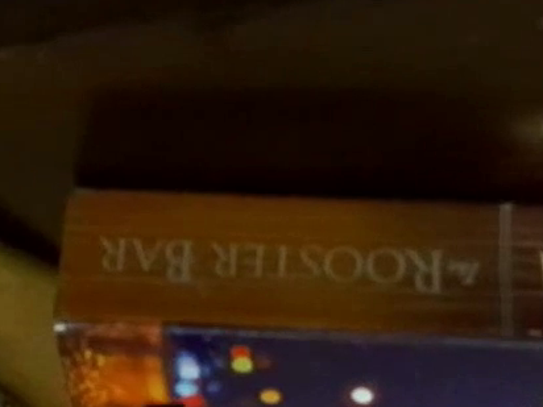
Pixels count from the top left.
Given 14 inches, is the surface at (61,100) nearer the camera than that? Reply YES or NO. YES
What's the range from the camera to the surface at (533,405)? Around 6.5 inches.
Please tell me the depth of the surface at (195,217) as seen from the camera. Estimated at 6.6 inches.
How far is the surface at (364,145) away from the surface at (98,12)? Somewhere around 1.8 inches.
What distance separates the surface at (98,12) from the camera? Roughly 5.6 inches.
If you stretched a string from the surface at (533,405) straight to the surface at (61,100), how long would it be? 3.7 inches or so.
